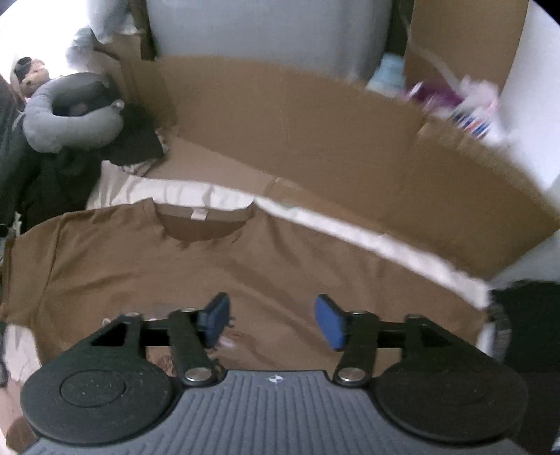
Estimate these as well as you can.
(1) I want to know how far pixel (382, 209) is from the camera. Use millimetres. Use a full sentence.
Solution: In this image, the depth of pixel (382, 209) is roughly 389 millimetres.
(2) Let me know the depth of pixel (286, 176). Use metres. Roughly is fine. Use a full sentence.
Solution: Seen from the camera, pixel (286, 176) lies at a depth of 0.47 metres.
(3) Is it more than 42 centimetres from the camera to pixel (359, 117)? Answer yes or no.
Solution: no
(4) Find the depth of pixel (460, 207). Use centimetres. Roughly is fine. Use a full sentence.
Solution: Pixel (460, 207) sits 29 centimetres from the camera.
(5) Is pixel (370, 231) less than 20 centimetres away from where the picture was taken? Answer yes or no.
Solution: no
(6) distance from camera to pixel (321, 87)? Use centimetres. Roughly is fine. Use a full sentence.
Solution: The camera sees pixel (321, 87) at a depth of 31 centimetres.
